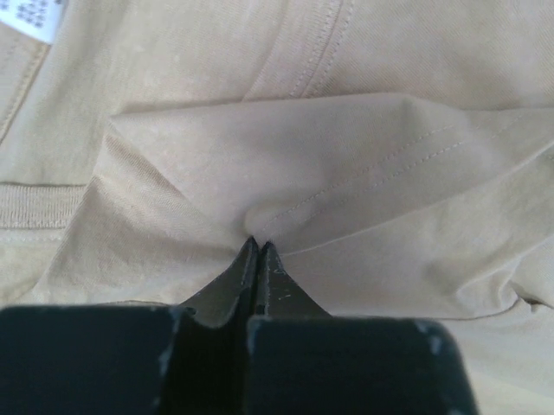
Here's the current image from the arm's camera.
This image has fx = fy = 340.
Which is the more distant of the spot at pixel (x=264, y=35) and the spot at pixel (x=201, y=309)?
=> The spot at pixel (x=264, y=35)
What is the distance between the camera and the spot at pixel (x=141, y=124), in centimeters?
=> 12.5 cm
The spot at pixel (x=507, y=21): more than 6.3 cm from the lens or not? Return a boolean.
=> True
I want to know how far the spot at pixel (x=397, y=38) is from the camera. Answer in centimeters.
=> 11.8 cm
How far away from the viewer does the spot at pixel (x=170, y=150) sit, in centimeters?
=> 13.0 cm
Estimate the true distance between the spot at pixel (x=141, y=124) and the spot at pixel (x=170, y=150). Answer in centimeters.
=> 1.4 cm
